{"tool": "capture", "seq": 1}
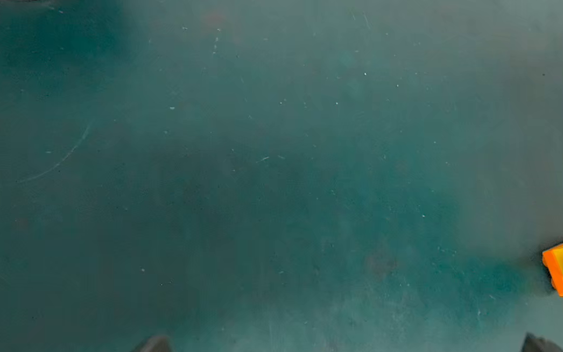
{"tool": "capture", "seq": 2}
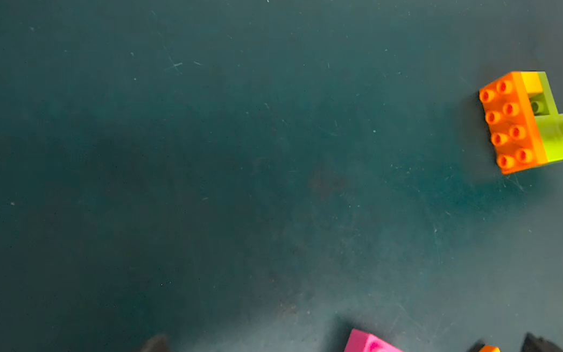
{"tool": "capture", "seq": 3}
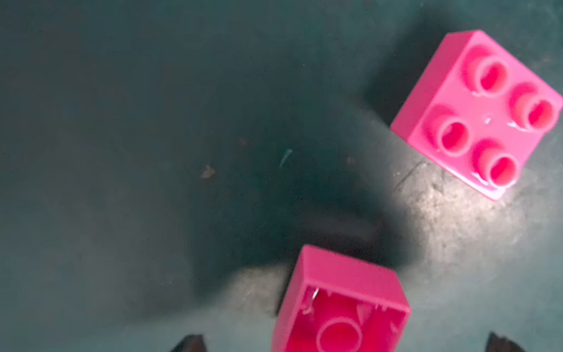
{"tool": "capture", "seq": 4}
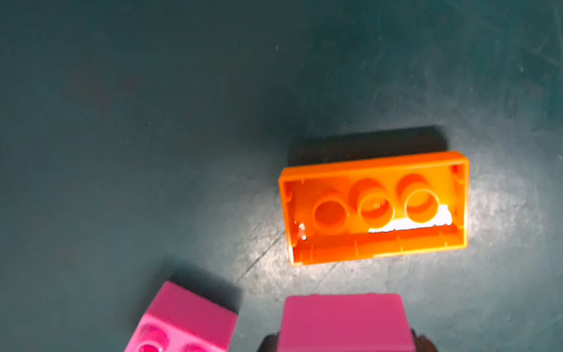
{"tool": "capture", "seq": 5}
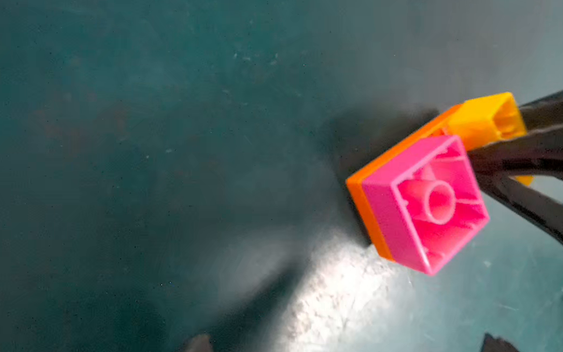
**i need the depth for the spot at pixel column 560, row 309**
around 0.172 metres

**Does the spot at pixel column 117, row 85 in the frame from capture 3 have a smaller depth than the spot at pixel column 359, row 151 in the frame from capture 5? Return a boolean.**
true

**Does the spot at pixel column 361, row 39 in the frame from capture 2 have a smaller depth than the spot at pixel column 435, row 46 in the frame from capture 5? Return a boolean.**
false

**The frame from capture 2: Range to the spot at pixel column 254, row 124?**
around 0.193 metres

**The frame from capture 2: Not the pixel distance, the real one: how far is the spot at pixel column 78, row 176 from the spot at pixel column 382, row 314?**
around 0.155 metres

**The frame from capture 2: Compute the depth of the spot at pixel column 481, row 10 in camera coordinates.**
around 0.265 metres

